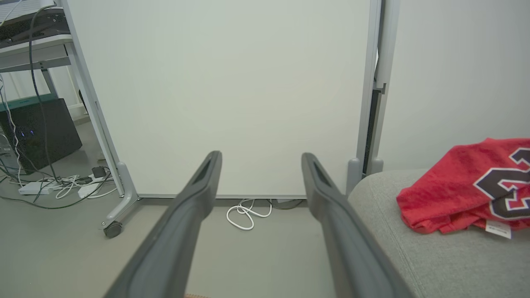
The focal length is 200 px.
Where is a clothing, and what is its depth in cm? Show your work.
Pixel: (472, 189)
Opposite edges: (462, 145), (465, 228)
Apparent size = sqrt((465 - 462)^2 + (228 - 145)^2) = 83 px
True size ≈ 11.2 cm
Depth = focal length * true size / apparent size = 200 * 11.2 / 83 = 27.0 cm
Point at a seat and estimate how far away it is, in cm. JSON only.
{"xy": [468, 263], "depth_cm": 22.4}
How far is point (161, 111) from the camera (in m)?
0.743
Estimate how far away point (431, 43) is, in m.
0.554
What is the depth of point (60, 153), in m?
1.640
